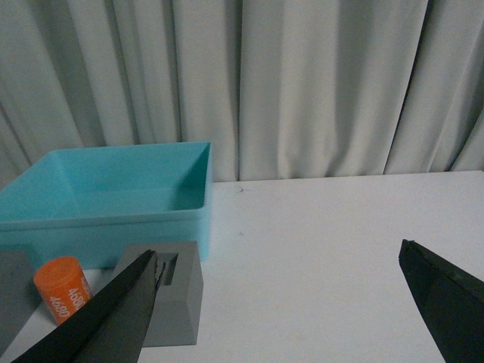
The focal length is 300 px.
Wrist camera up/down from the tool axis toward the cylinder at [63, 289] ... down
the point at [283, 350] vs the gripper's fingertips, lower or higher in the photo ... lower
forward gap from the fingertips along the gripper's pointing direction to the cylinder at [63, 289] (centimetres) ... 15.2
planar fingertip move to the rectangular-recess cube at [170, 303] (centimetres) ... left: 8.1, down: 18.6
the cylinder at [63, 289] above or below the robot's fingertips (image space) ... below
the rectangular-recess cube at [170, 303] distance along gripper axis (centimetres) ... 12.7
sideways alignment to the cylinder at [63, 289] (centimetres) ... left: 20.7
